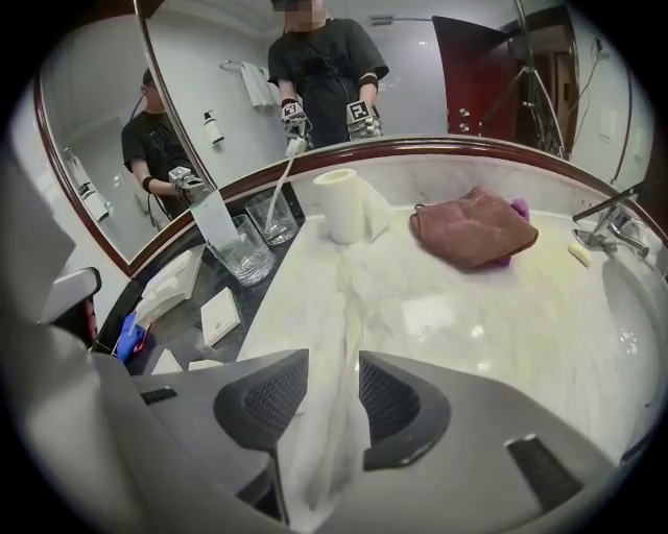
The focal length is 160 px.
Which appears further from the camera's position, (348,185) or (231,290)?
(231,290)

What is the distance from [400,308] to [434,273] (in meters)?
0.07

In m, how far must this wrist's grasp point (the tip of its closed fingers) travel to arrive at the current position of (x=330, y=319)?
0.07

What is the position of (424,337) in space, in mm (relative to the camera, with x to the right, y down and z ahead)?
(87, 66, 136)

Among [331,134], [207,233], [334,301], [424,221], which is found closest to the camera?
[334,301]

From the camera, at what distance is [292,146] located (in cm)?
22.8

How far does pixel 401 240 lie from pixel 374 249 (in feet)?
0.15

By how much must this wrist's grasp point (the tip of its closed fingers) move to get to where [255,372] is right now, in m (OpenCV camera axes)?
(-0.032, -0.003, -0.043)

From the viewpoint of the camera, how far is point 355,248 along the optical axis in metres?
0.25

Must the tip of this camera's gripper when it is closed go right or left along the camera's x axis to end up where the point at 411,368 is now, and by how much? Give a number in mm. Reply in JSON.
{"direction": "right", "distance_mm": 50}

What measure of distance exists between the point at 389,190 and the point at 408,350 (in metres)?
0.27

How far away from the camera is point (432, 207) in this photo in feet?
0.78

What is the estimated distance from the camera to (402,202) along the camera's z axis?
0.29 m

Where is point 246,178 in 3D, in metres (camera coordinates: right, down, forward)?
(-0.198, -0.204, 0.294)

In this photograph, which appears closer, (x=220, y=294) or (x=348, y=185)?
(x=348, y=185)

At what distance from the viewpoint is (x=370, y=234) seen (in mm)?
250

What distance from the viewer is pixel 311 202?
1.060ft

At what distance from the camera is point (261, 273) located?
9.78 inches

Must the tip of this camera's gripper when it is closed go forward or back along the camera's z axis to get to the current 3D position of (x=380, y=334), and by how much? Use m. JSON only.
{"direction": "forward", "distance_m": 0.044}

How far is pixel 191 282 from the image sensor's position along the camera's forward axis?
0.26 m

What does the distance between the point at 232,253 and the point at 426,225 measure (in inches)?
11.61

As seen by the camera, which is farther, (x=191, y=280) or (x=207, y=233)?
(x=207, y=233)

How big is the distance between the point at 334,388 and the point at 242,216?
0.861 feet

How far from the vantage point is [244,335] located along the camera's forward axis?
0.604 feet

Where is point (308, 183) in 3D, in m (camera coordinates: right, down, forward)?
(-0.054, -0.175, 0.288)

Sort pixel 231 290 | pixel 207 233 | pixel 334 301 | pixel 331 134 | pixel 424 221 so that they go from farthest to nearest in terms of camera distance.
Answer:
pixel 331 134 → pixel 207 233 → pixel 231 290 → pixel 424 221 → pixel 334 301

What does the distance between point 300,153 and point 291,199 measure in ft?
0.34
